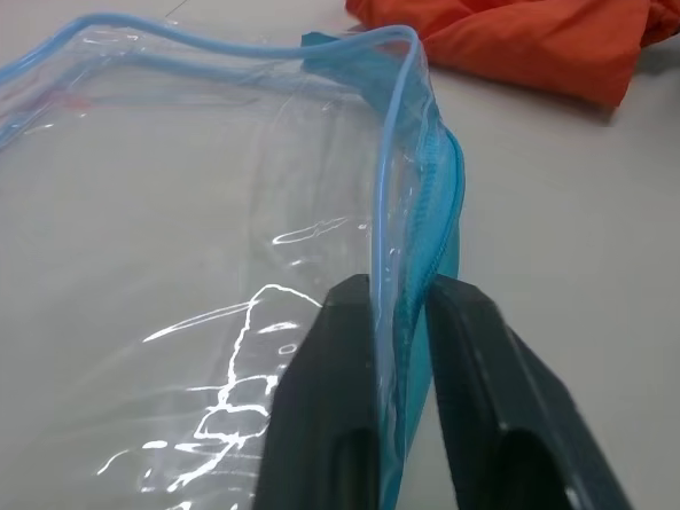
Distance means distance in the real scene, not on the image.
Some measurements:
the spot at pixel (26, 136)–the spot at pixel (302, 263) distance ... 6.0 inches
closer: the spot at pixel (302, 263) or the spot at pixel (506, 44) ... the spot at pixel (302, 263)
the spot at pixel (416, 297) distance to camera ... 3.6 inches
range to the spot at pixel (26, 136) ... 8.2 inches
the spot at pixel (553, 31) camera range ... 9.2 inches
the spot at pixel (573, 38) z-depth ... 9.2 inches
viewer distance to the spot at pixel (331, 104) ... 8.7 inches
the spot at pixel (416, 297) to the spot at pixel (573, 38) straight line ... 8.5 inches
